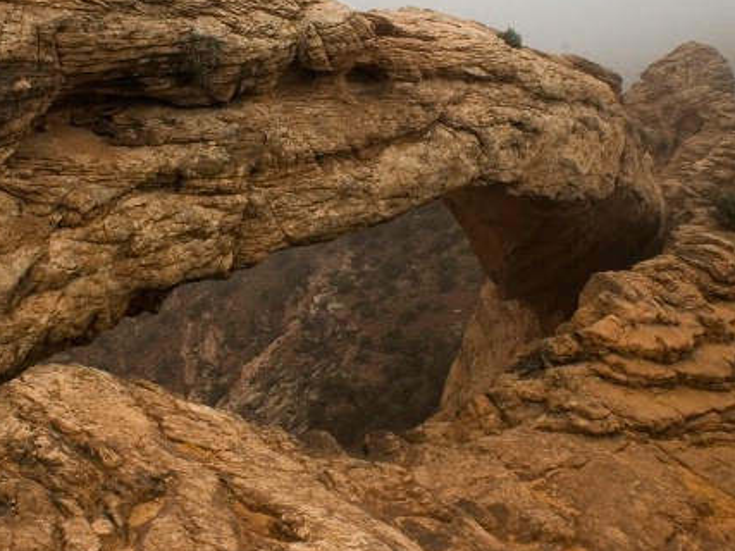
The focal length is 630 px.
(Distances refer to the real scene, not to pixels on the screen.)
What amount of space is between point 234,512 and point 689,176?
92.2 ft

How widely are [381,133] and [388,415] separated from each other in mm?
21048

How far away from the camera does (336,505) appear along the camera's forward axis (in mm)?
9887

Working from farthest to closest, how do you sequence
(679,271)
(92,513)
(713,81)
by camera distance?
(713,81) → (679,271) → (92,513)

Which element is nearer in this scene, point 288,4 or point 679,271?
point 288,4

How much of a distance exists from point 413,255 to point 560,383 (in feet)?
115

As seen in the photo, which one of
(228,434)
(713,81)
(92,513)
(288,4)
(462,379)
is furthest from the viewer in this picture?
(713,81)

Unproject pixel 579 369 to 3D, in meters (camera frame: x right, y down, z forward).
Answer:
(5.31, 2.36, 16.80)

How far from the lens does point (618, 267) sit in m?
28.9

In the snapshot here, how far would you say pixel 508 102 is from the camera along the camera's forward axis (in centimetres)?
2137

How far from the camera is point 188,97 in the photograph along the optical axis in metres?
15.1

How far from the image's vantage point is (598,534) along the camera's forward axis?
1252 centimetres

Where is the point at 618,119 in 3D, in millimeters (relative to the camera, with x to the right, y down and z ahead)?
(10028, -6298, 26390)

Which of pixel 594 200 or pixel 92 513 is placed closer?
pixel 92 513

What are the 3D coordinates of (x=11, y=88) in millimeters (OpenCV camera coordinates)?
(-7138, -3740, 11979)

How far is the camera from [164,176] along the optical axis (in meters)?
14.5

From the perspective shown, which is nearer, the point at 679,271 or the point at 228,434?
the point at 228,434

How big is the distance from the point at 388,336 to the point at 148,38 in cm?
3036

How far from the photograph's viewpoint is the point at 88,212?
13.2 metres

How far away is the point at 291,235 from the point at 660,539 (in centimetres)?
1027

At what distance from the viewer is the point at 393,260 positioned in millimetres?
51034

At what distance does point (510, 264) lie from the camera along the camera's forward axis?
2752 cm

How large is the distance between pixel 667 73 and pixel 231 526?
133 ft
